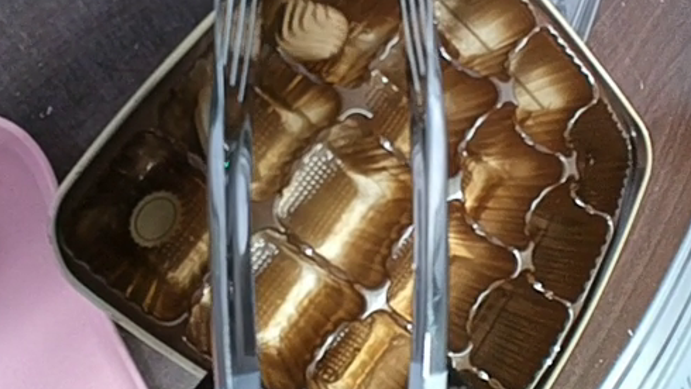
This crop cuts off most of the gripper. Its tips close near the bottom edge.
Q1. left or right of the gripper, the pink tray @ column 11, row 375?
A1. left

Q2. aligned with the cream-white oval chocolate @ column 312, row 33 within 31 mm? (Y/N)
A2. N

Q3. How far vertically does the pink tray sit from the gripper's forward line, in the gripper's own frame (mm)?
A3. 55 down

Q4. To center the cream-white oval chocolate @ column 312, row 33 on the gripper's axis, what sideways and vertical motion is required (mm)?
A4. 7 left / 55 up

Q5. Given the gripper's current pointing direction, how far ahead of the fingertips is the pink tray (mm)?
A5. 27

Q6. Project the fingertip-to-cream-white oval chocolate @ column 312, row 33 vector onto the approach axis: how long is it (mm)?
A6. 96

